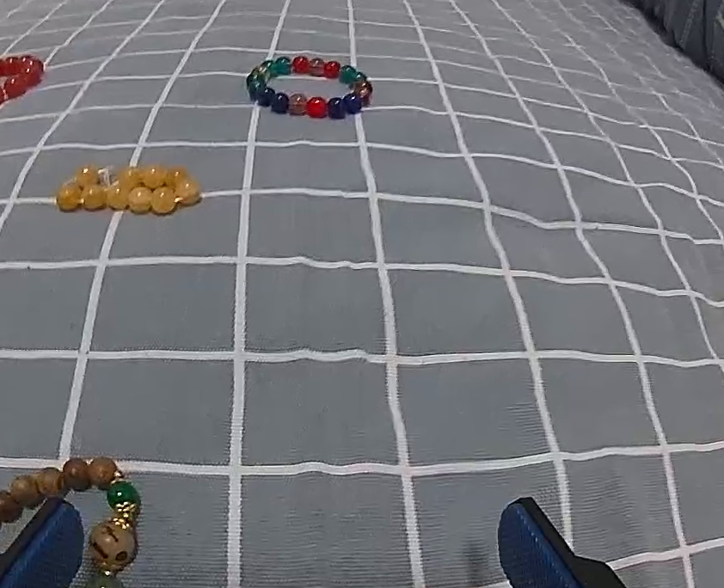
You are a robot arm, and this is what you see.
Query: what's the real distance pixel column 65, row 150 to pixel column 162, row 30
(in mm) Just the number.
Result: 157
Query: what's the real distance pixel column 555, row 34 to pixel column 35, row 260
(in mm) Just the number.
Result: 456
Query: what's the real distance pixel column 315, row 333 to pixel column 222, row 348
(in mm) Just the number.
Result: 30
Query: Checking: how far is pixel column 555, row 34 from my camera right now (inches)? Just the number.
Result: 16.8
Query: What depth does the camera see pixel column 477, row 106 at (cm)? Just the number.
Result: 28.1
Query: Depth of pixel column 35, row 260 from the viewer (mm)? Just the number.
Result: 168
